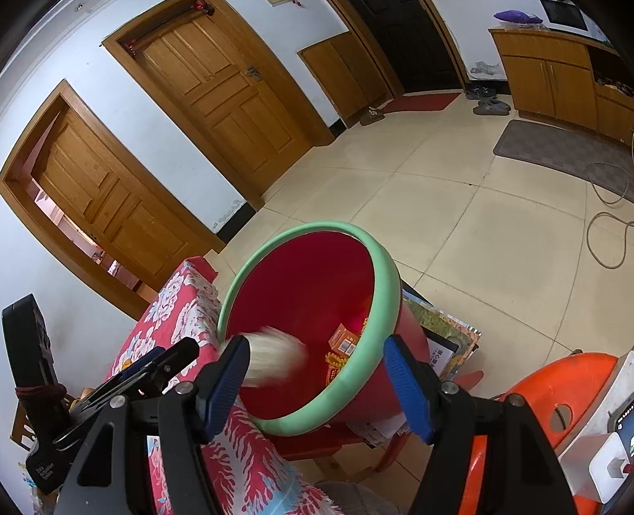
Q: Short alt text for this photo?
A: Gripper over a red tub in a tiled room
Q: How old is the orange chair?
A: Can't tell from the photo
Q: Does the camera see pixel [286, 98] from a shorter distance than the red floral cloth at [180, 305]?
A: No
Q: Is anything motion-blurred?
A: Yes, the pale item at the tub
